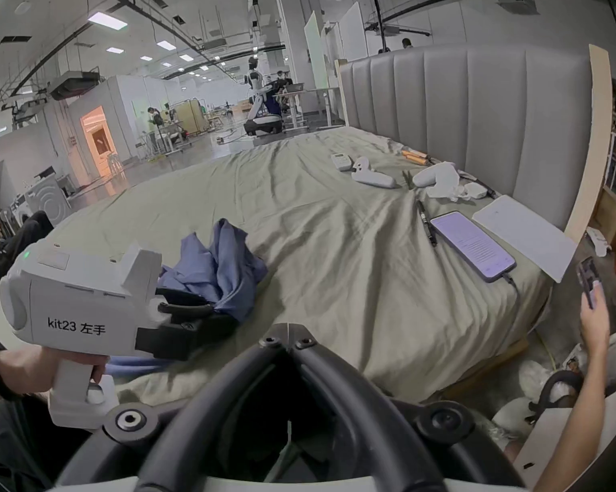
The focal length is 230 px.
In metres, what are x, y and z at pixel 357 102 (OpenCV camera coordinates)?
(0.246, -0.663, 0.914)

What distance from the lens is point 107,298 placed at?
133 mm

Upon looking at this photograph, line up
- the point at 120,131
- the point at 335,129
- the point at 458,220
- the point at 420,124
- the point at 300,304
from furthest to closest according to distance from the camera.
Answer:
the point at 120,131, the point at 335,129, the point at 420,124, the point at 458,220, the point at 300,304

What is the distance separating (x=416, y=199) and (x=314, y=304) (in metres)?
0.32

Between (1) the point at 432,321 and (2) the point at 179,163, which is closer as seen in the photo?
(1) the point at 432,321

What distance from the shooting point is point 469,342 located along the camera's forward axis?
21.4 centimetres

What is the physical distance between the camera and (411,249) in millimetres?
341

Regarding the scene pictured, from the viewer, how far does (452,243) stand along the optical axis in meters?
0.33

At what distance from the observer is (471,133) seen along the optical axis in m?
0.43

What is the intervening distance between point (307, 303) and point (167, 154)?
6.04m

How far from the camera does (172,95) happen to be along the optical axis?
511.3cm

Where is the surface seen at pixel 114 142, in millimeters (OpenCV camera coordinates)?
(-5826, -3060, 4710)

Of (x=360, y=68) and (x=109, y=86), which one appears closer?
(x=360, y=68)

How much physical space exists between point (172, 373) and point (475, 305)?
1.271ft

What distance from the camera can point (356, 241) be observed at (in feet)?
1.23

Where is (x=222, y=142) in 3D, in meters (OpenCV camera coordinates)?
(-1.781, -2.187, 4.262)

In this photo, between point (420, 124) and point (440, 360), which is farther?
point (420, 124)

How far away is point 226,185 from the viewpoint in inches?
26.73

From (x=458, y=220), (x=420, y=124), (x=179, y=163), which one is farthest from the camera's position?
(x=179, y=163)

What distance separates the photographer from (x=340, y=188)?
1.779 feet

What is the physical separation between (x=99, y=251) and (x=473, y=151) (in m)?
1.04

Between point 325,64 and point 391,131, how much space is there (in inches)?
135.80

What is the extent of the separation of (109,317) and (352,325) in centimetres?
24.8
